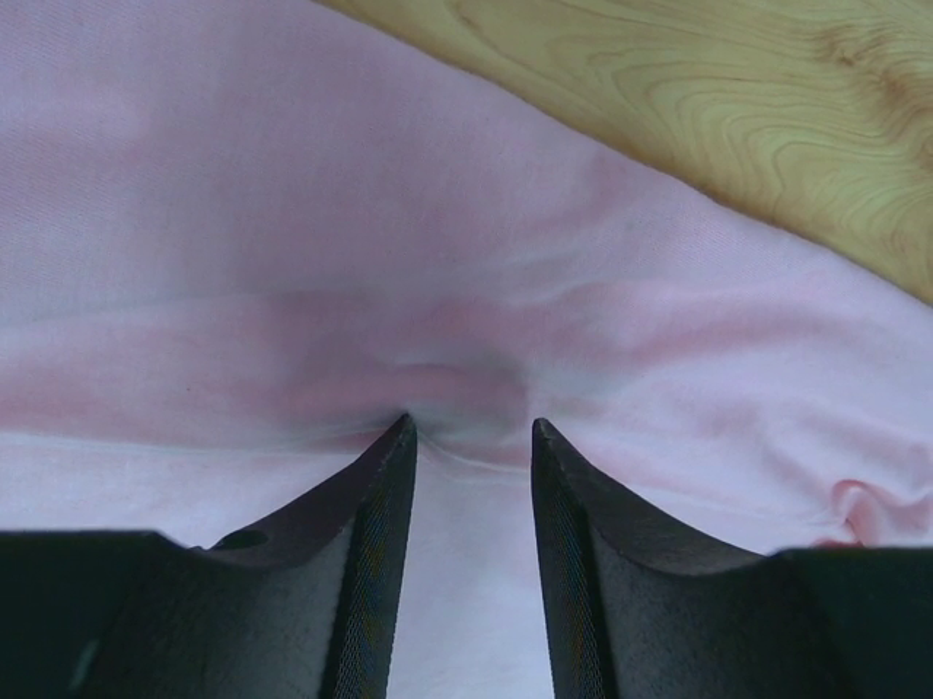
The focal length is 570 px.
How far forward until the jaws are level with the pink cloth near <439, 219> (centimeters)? approximately 2.1 centimeters
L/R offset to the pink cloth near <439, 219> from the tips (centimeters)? 0.7 centimeters left
